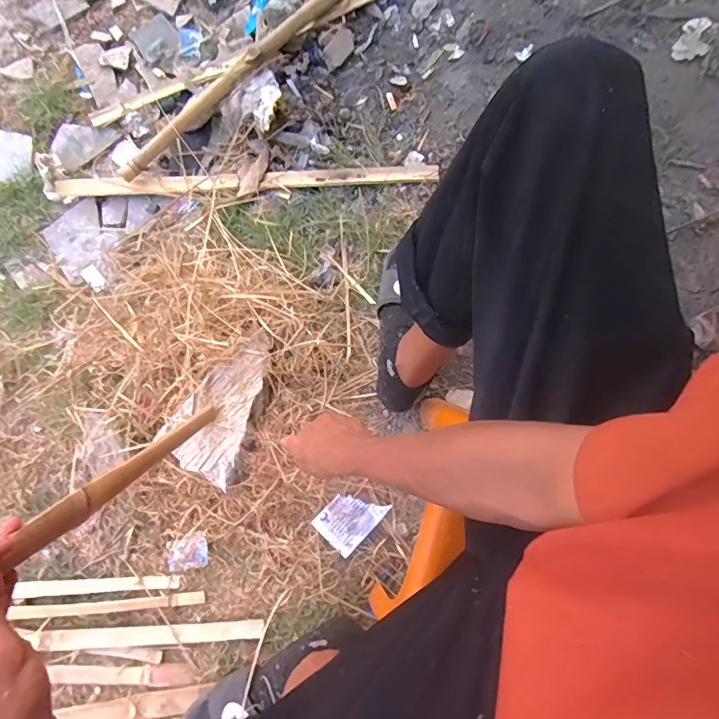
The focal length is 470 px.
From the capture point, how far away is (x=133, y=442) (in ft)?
2.302

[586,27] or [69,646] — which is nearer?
[69,646]

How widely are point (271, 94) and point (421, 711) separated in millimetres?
886

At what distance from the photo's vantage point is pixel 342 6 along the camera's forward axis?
905 millimetres

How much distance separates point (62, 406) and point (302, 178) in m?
0.553

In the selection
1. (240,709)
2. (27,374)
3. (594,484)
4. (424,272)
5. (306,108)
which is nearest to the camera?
(594,484)

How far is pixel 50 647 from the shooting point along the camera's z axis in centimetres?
67.3

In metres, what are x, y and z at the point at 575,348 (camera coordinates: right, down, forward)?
(0.164, -0.008, 0.355)

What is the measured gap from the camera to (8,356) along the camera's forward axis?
0.785m

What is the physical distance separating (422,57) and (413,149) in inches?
8.62

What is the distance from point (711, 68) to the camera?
0.843 metres

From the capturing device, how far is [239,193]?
2.669ft

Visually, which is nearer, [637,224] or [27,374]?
[637,224]

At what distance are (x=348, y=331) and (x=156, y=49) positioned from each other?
0.700m

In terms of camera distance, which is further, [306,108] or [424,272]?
[306,108]

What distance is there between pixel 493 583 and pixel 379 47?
0.956 m

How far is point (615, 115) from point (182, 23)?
95.2cm

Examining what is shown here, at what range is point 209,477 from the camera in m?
0.688

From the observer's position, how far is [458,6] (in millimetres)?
917

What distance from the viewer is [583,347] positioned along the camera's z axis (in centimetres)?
35.4

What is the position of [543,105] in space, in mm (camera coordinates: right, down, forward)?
(127, -176, 324)

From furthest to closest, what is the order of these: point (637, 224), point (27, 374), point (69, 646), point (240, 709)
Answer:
point (27, 374), point (69, 646), point (240, 709), point (637, 224)

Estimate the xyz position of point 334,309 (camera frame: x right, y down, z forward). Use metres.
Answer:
(-0.041, -0.083, 0.773)
